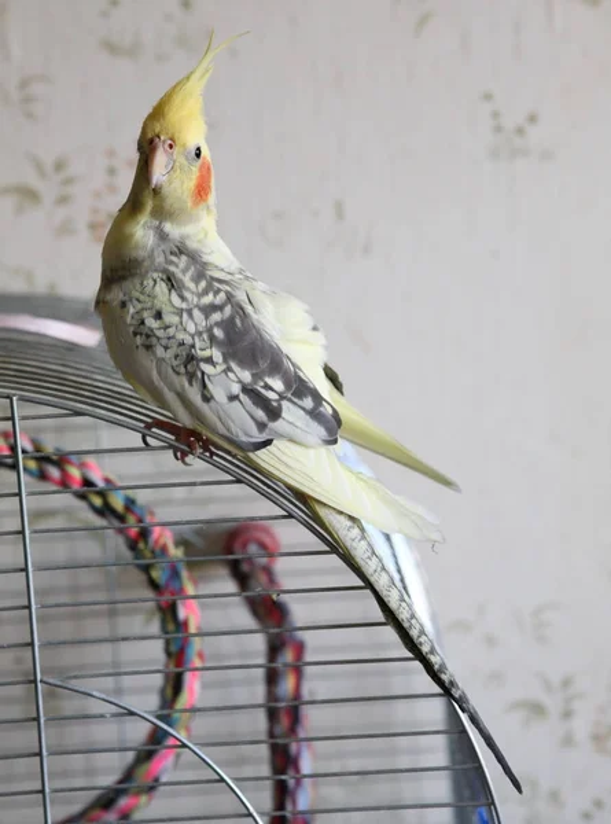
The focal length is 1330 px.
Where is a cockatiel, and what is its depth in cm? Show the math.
Pixel: (245, 361)
Edge pixels: (140, 131), (514, 779)
Size in pixels = sqrt((514 - 140)^2 + (779 - 131)^2) = 748 px
True size ≈ 29.0 cm
Depth = focal length * true size / size in pixels = 1330 * 29.0 / 748 = 51.6 cm
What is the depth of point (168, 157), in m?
0.495
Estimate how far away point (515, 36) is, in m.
0.742
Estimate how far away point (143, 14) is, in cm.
74.2
